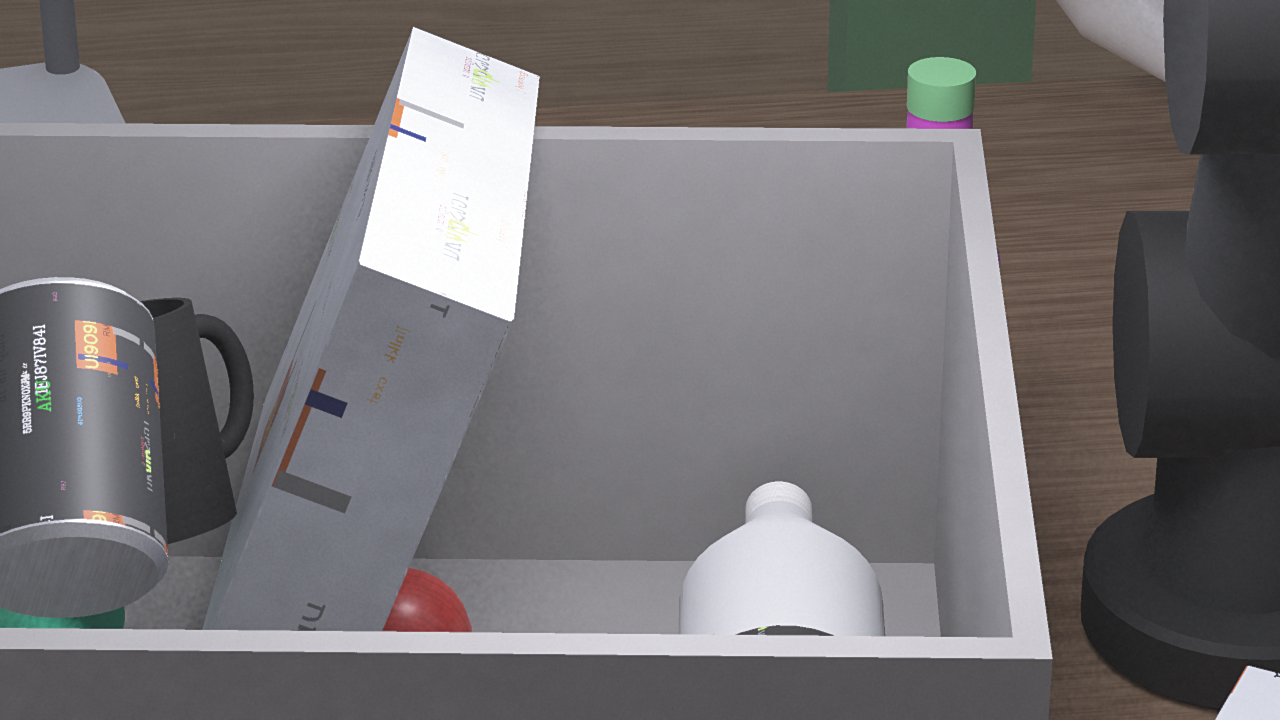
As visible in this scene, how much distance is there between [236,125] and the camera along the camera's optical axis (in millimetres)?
1553

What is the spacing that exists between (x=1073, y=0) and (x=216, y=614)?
849 millimetres

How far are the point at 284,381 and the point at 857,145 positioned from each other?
26.9 centimetres

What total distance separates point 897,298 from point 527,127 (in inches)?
8.11

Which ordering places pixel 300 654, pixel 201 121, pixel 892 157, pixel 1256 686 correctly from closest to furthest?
pixel 300 654
pixel 1256 686
pixel 892 157
pixel 201 121

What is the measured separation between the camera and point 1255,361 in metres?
1.478

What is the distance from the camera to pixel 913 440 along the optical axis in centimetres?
161.3

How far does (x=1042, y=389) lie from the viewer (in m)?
1.788

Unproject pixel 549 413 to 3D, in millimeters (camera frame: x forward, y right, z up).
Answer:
(1610, -41, -24)

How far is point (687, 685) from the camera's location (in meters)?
1.210

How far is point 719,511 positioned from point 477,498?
0.364ft

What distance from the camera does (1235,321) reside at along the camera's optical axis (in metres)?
1.469

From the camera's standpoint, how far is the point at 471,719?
122.0cm

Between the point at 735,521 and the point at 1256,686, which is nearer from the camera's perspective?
the point at 1256,686

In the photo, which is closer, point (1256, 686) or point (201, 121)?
point (1256, 686)

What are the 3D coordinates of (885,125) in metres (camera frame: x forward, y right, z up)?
(2.045, 0.141, 0.134)

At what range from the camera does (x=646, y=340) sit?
1.590m

